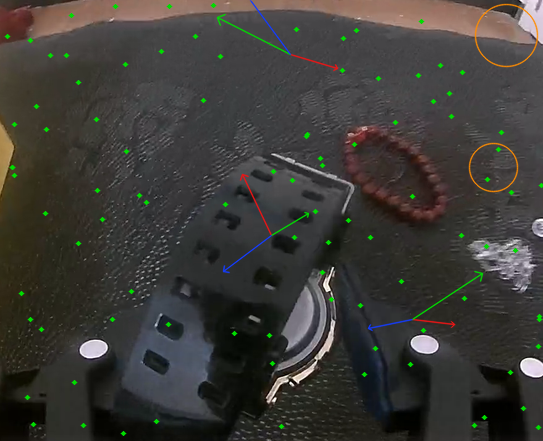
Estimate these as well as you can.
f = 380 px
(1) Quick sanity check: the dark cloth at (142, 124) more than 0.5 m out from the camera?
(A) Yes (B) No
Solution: (B) No
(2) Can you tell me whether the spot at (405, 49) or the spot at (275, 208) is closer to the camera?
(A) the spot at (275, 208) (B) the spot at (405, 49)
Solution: (A) the spot at (275, 208)
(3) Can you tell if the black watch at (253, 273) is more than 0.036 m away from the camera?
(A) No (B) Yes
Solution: (B) Yes
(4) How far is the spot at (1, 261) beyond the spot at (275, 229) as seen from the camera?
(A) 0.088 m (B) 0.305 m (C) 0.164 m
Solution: (A) 0.088 m
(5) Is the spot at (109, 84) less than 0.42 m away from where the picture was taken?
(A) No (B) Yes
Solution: (B) Yes
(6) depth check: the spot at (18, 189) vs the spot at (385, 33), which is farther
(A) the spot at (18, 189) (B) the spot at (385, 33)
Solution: (B) the spot at (385, 33)
